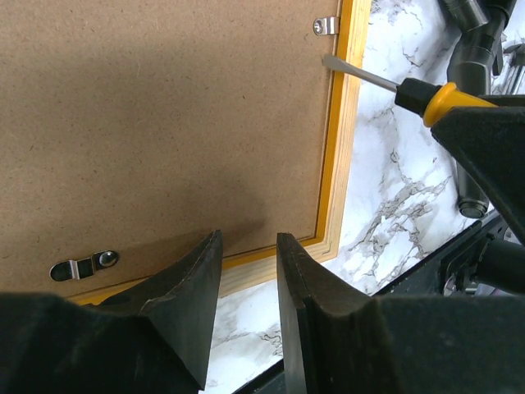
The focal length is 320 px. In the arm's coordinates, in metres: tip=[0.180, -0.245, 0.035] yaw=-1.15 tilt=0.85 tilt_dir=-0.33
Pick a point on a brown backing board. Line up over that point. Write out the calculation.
Brown backing board: at (162, 122)
Spot straight below the gripper: (235, 233)
Offset right in the image ≈ -0.033 m
Offset up in the image ≈ 0.054 m
Image right, in the arm's axes = (cos(yaw), sin(yaw)) = (cos(-1.15), sin(-1.15)) = (0.408, -0.913)
Image up, in the arm's axes = (-sin(yaw), cos(yaw)) = (0.913, 0.408)
Move = offset right × image right + offset up × image up = -0.033 × (0.408, -0.913) + 0.054 × (0.913, 0.408) = (0.036, 0.052) m
Goal = tip + move = (0.180, -0.245) + (0.036, 0.052) = (0.216, -0.193) m
Distance to move = √(0.036² + 0.052²) = 0.063 m
Lined up already (within 0.02 m)? 0.063 ≥ 0.02, so no
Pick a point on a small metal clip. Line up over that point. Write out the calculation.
Small metal clip: at (325, 26)
Spot straight below the gripper: (235, 233)
Offset right in the image ≈ 0.052 m
Offset up in the image ≈ 0.097 m
Image right, in the arm's axes = (cos(yaw), sin(yaw)) = (cos(-1.15), sin(-1.15)) = (0.408, -0.913)
Image up, in the arm's axes = (-sin(yaw), cos(yaw)) = (0.913, 0.408)
Move = offset right × image right + offset up × image up = 0.052 × (0.408, -0.913) + 0.097 × (0.913, 0.408) = (0.110, -0.008) m
Goal = tip + move = (0.180, -0.245) + (0.110, -0.008) = (0.290, -0.253) m
Distance to move = √(0.110² + (-0.008)²) = 0.110 m
Lined up already (within 0.02 m)? 0.110 ≥ 0.02, so no
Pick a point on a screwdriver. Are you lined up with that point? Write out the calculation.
Screwdriver: at (429, 100)
Spot straight below the gripper: (235, 233)
Offset right in the image ≈ 0.055 m
Offset up in the image ≈ 0.062 m
Image right, in the arm's axes = (cos(yaw), sin(yaw)) = (cos(-1.15), sin(-1.15)) = (0.408, -0.913)
Image up, in the arm's axes = (-sin(yaw), cos(yaw)) = (0.913, 0.408)
Move = offset right × image right + offset up × image up = 0.055 × (0.408, -0.913) + 0.062 × (0.913, 0.408) = (0.079, -0.025) m
Goal = tip + move = (0.180, -0.245) + (0.079, -0.025) = (0.259, -0.270) m
Distance to move = √(0.079² + (-0.025)²) = 0.083 m
Lined up (within 0.02 m)? 0.083 ≥ 0.02, so no
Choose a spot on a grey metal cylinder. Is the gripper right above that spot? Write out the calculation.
Grey metal cylinder: at (469, 14)
Spot straight below the gripper: (235, 233)
Offset right in the image ≈ 0.192 m
Offset up in the image ≈ 0.122 m
Image right, in the arm's axes = (cos(yaw), sin(yaw)) = (cos(-1.15), sin(-1.15)) = (0.408, -0.913)
Image up, in the arm's axes = (-sin(yaw), cos(yaw)) = (0.913, 0.408)
Move = offset right × image right + offset up × image up = 0.192 × (0.408, -0.913) + 0.122 × (0.913, 0.408) = (0.190, -0.126) m
Goal = tip + move = (0.180, -0.245) + (0.190, -0.126) = (0.370, -0.371) m
Distance to move = √(0.190² + (-0.126)²) = 0.228 m
Lined up (within 0.02 m)? 0.228 ≥ 0.02, so no
